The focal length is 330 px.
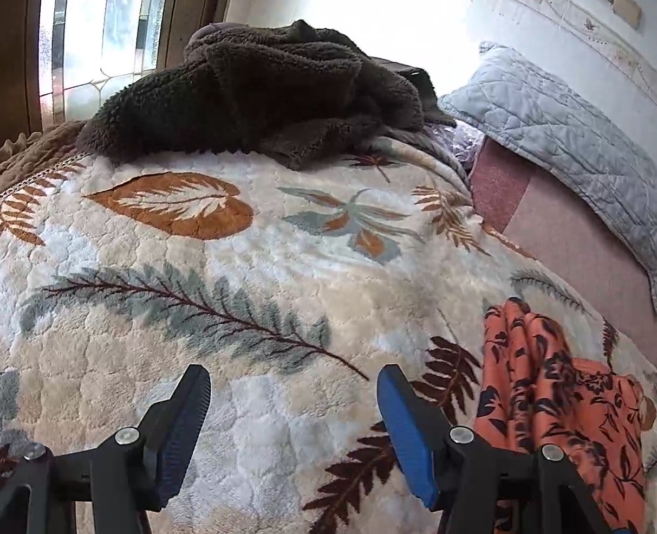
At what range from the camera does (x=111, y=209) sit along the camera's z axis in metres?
0.253

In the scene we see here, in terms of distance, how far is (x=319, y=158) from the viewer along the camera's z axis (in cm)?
44.2

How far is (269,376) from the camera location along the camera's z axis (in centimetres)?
19.6

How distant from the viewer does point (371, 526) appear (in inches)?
5.70

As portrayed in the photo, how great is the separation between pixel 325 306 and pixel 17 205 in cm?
31.0

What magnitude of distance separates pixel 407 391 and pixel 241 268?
7.44 inches

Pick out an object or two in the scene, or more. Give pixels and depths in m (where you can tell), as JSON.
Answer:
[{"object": "pink sheet", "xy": [580, 265]}, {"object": "leaf-patterned blanket", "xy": [195, 292], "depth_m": 0.225}, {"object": "grey quilted pillow", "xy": [580, 151]}]

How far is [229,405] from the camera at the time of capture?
0.573 feet

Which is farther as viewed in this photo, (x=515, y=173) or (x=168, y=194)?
(x=515, y=173)

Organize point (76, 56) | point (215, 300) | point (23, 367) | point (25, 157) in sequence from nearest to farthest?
point (23, 367) < point (215, 300) < point (25, 157) < point (76, 56)

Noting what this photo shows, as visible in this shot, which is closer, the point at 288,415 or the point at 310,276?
the point at 288,415

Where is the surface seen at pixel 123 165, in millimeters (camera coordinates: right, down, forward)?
(-225, -117, 307)

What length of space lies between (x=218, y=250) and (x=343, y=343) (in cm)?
12.7

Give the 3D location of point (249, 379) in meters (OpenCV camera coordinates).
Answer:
(-0.047, 0.068, 0.190)

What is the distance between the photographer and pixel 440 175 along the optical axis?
0.549 m

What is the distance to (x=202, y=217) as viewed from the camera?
0.941 feet

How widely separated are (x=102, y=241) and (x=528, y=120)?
1.978ft

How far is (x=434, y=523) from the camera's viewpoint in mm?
156
